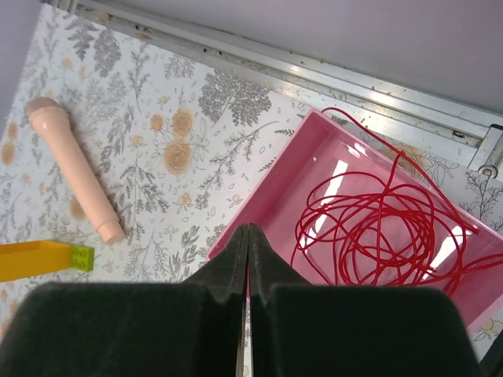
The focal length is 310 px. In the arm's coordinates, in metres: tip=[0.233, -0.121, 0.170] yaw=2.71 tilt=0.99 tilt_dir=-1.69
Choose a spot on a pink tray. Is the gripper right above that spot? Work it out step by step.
Pink tray: pixel (267, 206)
Spot straight below the gripper: (321, 220)
Gap right in the picture ~ -0.047 m
Gap up in the picture ~ 0.012 m
Picture right, in the arm's axes = (cos(yaw), sin(yaw)) = (cos(2.71), sin(2.71)) = (-0.908, 0.418)
Picture up, in the arm's axes = (-sin(yaw), cos(yaw)) = (-0.418, -0.908)
Move = gap right * picture right + gap up * picture up = -0.047 * (-0.908, 0.418) + 0.012 * (-0.418, -0.908) = (0.038, -0.031) m
Goal = tip + move = (0.233, -0.121) + (0.038, -0.031) = (0.271, -0.152) m
Distance to move = sqrt(0.038**2 + (-0.031)**2) = 0.049 m
Lined up (within 0.02 m)? 0.049 >= 0.02, so no
